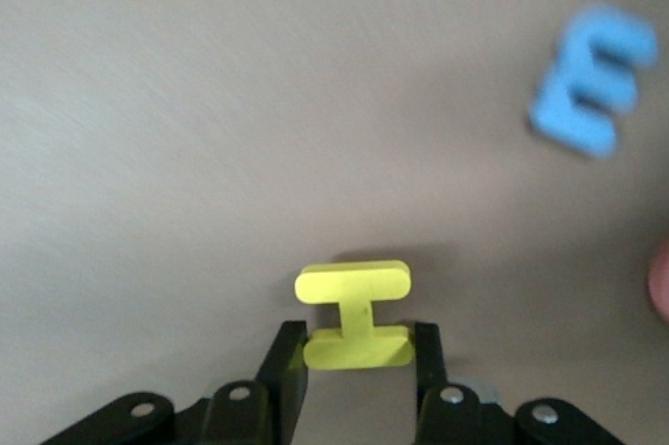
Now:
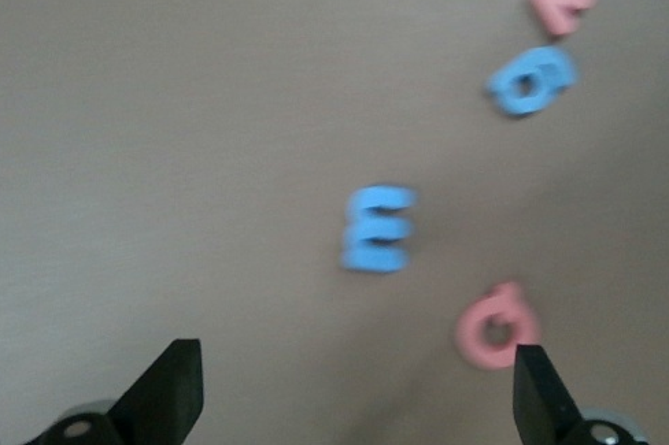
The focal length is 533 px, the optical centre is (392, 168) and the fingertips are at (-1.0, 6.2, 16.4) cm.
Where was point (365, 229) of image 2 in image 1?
[576, 74]
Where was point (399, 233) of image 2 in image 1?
[617, 98]
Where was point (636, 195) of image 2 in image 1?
out of view
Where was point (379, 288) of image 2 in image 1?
[571, 176]
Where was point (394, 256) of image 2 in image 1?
[601, 133]
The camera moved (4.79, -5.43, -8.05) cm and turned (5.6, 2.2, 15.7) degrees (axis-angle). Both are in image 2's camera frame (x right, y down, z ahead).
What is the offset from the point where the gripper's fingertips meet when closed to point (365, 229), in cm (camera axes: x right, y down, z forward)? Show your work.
Match in image 1: (576, 74)
Lens distortion: small
Corrected for the turn = (576, 74) rotated by (-5.6, -2.2, -15.7) degrees = (527, 85)
Parallax in x = 527 - 365 = 162 px
Pixels from centre = 527 - 392 = 135 px
Depth = (focal length × move right - pixels from centre × move ahead) / parallax = (533 × 4.79 - 135 × (-8.05)) / 162 = (2553.07 - (-1086.75)) / 162 = 3639.82 / 162 = 22.5 cm
Right of the camera = (x - centre x) × depth / focal length = (365 - 392) × 22.5 / 533 = -1.1 cm
Down from the camera = (y - centre y) × depth / focal length = (229 - 168) × 22.5 / 533 = 2.6 cm
From the fingertips = (right, down, depth) - fingertips = (-1.1, 2.6, 22.5) - (-1.0, 6.2, 16.4) = (-0.1, -3.6, 6.1) cm
Would closing now pinch that exact spot? no
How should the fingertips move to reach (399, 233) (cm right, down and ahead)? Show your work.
Match in image 1: (617, 98)
Lens distortion: small
Corrected for the turn = (617, 98) rotated by (-5.6, -2.2, -15.7) degrees = (571, 97)
Parallax in x = 571 - 399 = 172 px
Pixels from centre = 571 - 392 = 179 px
Depth = (focal length × move right - pixels from centre × move ahead) / parallax = (533 × 4.79 - 179 × (-8.05)) / 172 = (2553.07 - (-1440.95)) / 172 = 3994.02 / 172 = 23.2 cm
Right of the camera = (x - centre x) × depth / focal length = (399 - 392) × 23.2 / 533 = 0.3 cm
Down from the camera = (y - centre y) × depth / focal length = (233 - 168) × 23.2 / 533 = 2.8 cm
From the fingertips = (right, down, depth) - fingertips = (0.3, 2.8, 23.2) - (-1.0, 6.2, 16.4) = (1.3, -3.4, 6.8) cm
Would closing now pinch that exact spot? no
